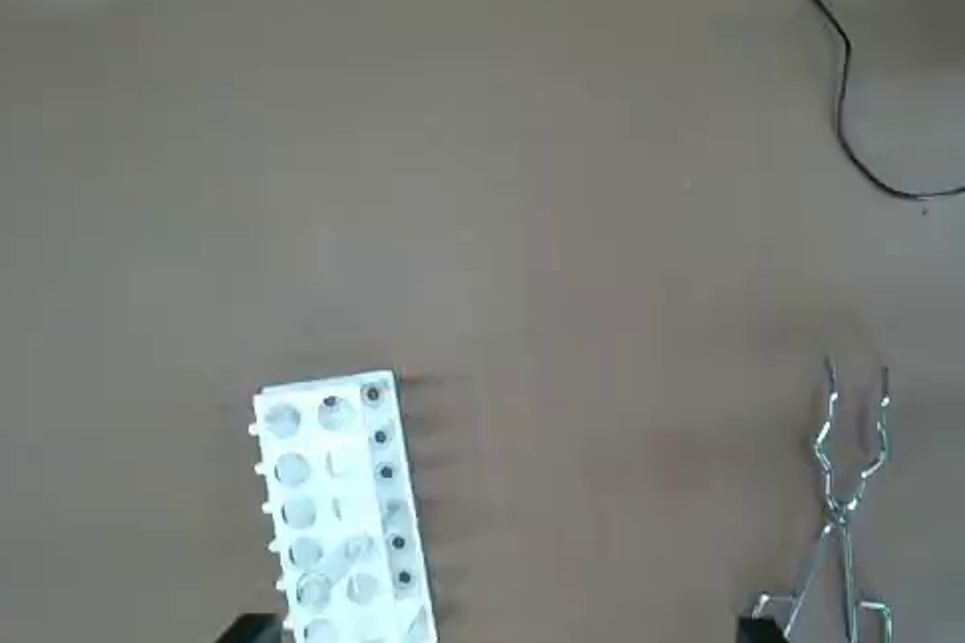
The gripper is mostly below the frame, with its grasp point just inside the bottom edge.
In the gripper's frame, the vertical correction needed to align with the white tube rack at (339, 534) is 0.10m down.
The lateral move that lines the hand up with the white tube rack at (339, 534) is 0.14m left.
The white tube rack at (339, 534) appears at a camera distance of 0.50m.
